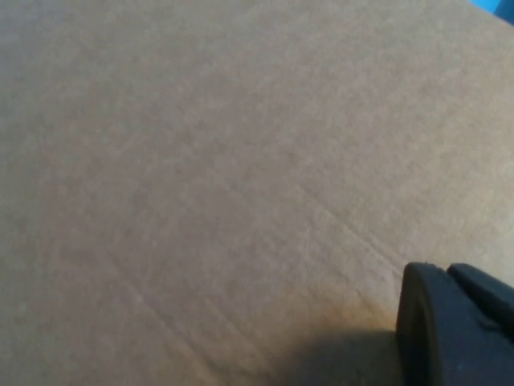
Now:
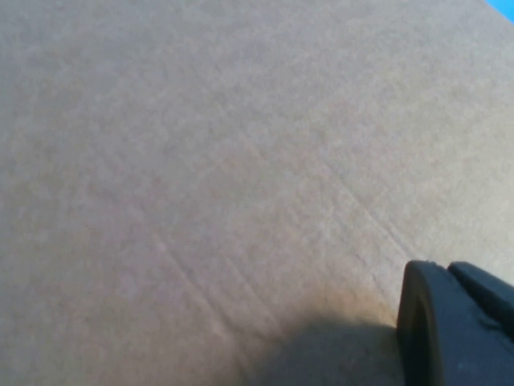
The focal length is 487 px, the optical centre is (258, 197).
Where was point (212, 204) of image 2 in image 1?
[186, 246]
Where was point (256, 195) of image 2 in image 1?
[230, 230]
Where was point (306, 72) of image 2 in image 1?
[269, 96]
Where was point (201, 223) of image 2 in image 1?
[177, 268]
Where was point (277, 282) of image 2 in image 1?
[259, 315]
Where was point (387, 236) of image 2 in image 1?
[368, 248]
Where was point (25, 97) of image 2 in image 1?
out of view
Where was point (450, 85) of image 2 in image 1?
[418, 82]
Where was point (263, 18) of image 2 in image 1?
[221, 50]
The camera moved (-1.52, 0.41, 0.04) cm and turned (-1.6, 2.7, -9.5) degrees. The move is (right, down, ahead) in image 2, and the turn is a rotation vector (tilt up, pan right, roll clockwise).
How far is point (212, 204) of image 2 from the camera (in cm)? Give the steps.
In image 1: (186, 246)
Lens distortion: small
Without the rotation = (186, 246) rotated by (1.6, -2.7, 9.5) degrees = (157, 218)
Disparity in x = 157 − 212 = -55 px
Pixels from centre = 157 − 258 = -101 px
Depth = (focal length × move right − pixels from centre × move ahead) ÷ disparity = (487 × (-1.52) − (-101) × 0.04) ÷ (-55) = (-740.24 − (-4.04)) ÷ (-55) = -736.2 ÷ (-55) = 13.4 cm
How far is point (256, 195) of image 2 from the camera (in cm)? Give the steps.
In image 1: (230, 230)
Lens distortion: small
Without the rotation = (230, 230) rotated by (1.6, -2.7, 9.5) degrees = (203, 210)
Disparity in x = 203 − 256 = -53 px
Pixels from centre = 203 − 258 = -55 px
Depth = (focal length × move right − pixels from centre × move ahead) ÷ disparity = (487 × (-1.52) − (-55) × 0.04) ÷ (-53) = (-740.24 − (-2.2)) ÷ (-53) = -738.04 ÷ (-53) = 13.9 cm
